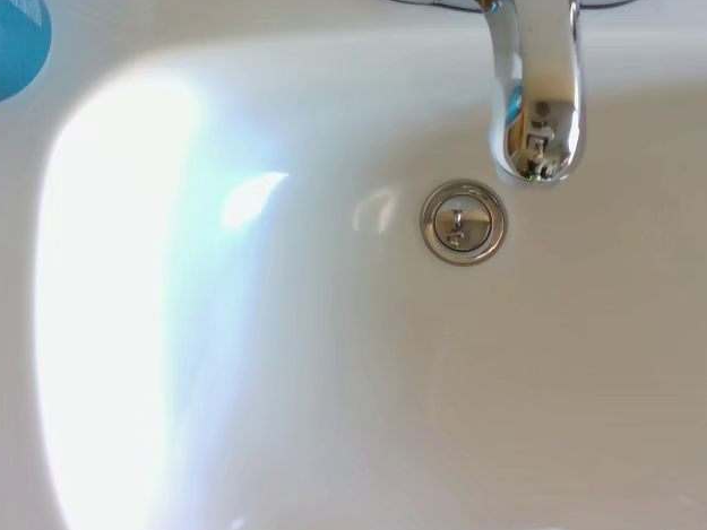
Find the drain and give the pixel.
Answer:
[463,222]

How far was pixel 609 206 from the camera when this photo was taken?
1.464 ft

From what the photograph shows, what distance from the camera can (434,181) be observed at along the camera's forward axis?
45.2cm

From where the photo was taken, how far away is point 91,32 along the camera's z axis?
0.33 metres

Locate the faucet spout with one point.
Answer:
(535,97)

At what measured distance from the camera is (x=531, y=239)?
0.45 m

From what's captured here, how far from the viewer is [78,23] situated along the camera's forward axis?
1.087 ft

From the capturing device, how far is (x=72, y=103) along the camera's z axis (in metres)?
0.33

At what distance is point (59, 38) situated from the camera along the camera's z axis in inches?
13.01
